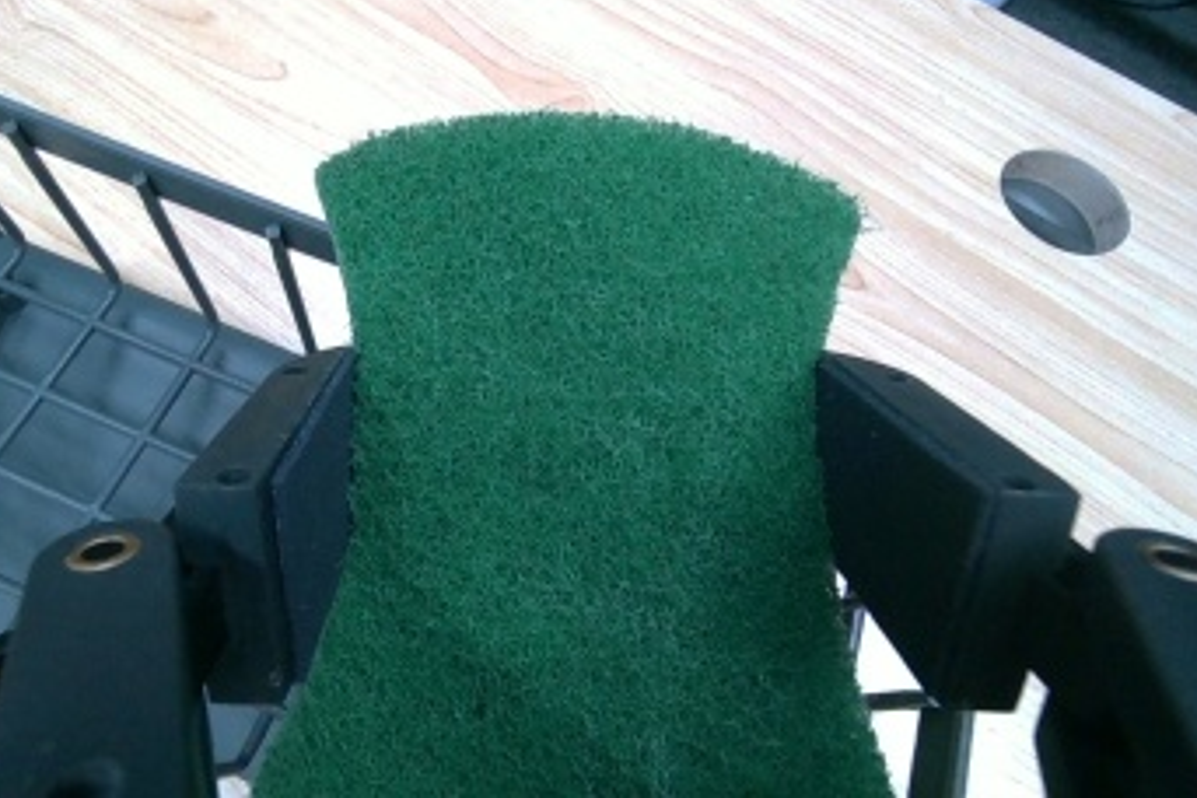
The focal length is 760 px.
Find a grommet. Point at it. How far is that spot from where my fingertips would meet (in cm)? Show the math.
Where the fingertips would meet: pixel (580, 422), depth ≈ 11.2 cm
Grommet: pixel (1062, 201), depth ≈ 30.2 cm
Forward = object depth - fingertip depth = 30.2 - 11.2 = 19.0 cm
Right of the fingertips ≈ 20.8 cm
Down from the fingertips ≈ -7.7 cm
Straight-line distance = sqrt(forward^2 + right^2 + down^2) = sqrt(19.0^2 + 20.8^2 + (-7.7)^2) = 29.2 cm
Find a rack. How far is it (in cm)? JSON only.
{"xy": [8, 393], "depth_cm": 18.7}
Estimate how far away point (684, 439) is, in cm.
8.9
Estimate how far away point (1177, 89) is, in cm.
137.1
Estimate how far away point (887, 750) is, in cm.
20.2
